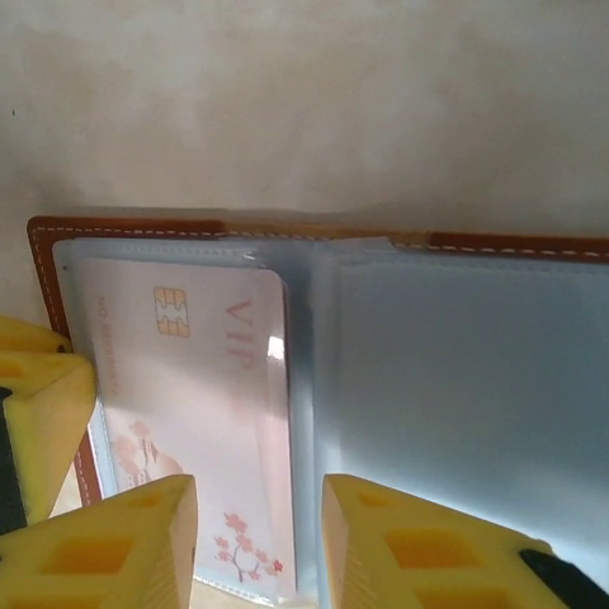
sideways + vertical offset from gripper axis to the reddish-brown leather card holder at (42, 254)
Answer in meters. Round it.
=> left 0.06 m and up 0.03 m
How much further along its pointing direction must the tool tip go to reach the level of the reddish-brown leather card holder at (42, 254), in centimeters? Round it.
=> 6 cm
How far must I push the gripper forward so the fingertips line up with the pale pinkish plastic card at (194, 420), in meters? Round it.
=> 0.03 m
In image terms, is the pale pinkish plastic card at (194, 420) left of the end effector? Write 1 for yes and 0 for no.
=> 1
